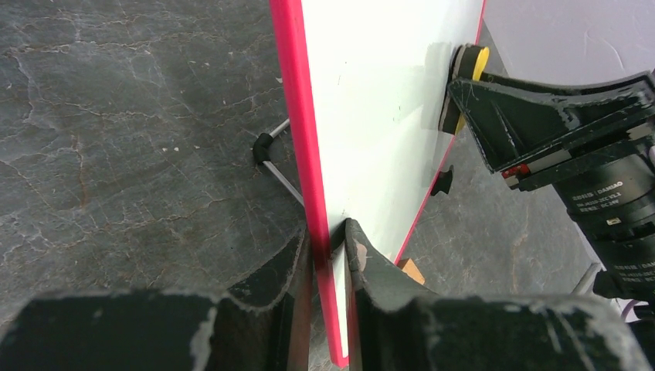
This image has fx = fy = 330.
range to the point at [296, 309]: 2.8in
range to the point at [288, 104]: 3.9in
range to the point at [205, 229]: 8.4in
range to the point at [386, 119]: 6.4in
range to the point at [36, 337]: 1.2in
